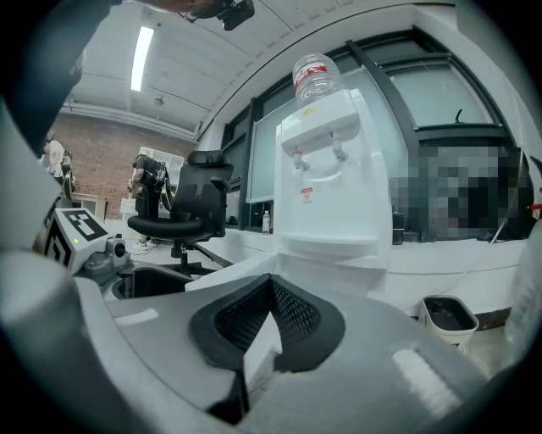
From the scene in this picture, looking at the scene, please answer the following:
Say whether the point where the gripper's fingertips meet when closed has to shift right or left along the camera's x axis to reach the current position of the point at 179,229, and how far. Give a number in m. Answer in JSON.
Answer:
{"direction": "left", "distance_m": 0.420}

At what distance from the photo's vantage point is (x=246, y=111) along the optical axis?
6.430 ft

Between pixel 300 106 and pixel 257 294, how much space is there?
62.1 cm

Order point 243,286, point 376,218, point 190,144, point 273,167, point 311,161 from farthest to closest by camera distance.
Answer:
point 190,144 → point 273,167 → point 311,161 → point 376,218 → point 243,286

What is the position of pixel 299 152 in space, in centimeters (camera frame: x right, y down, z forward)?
(7.3, -15.9, 31.6)

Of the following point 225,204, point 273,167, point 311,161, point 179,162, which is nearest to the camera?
point 311,161

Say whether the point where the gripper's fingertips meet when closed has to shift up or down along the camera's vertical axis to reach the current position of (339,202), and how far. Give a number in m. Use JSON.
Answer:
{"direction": "up", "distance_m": 0.077}

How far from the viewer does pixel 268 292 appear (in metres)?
0.096

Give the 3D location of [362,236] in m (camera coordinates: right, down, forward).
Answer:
(0.180, 0.048, 0.219)

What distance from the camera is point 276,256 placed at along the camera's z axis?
0.366m

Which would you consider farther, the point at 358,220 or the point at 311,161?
the point at 311,161

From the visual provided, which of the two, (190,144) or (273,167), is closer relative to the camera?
(273,167)

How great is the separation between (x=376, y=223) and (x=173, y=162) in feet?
10.886

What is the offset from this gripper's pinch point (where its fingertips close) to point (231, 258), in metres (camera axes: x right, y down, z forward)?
(-0.367, 0.381, 1.018)

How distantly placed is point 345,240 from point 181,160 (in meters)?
3.313

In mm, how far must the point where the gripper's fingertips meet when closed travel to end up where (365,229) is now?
233

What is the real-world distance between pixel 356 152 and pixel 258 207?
135.6cm

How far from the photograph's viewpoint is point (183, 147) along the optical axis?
100.73 inches

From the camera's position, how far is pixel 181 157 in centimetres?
240.8

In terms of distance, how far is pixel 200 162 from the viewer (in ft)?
3.478

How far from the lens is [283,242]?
0.343 meters

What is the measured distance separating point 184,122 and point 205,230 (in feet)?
10.902

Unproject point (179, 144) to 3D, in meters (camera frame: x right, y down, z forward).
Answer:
(-2.235, -1.640, 2.479)

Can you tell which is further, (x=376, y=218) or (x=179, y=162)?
(x=179, y=162)

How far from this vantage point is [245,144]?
1.640 metres

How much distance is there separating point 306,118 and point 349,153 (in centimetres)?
16.4

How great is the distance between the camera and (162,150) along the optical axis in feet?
7.209
